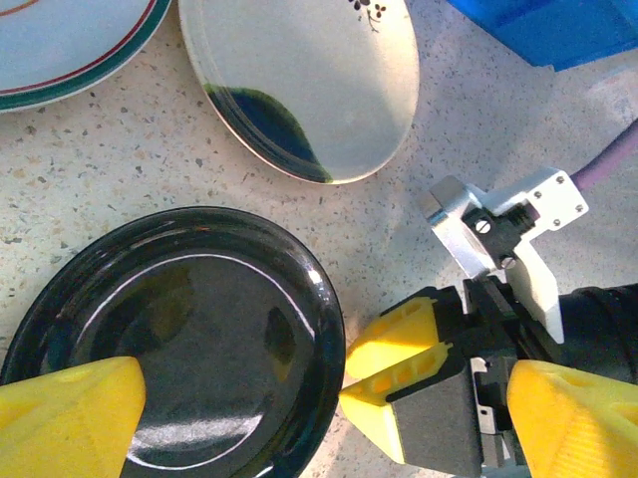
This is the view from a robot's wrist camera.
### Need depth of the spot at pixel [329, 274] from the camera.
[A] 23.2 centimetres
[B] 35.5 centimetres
[A] 23.2 centimetres

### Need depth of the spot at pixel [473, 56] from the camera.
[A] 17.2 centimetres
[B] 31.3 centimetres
[B] 31.3 centimetres

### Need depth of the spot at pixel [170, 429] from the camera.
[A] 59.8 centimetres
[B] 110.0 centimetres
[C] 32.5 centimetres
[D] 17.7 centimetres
[D] 17.7 centimetres

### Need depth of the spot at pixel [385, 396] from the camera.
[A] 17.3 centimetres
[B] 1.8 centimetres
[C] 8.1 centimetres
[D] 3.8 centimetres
[A] 17.3 centimetres

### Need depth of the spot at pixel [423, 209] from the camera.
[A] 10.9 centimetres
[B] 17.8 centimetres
[B] 17.8 centimetres

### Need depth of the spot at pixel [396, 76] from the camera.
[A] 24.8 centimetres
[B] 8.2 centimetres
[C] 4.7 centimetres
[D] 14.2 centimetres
[A] 24.8 centimetres

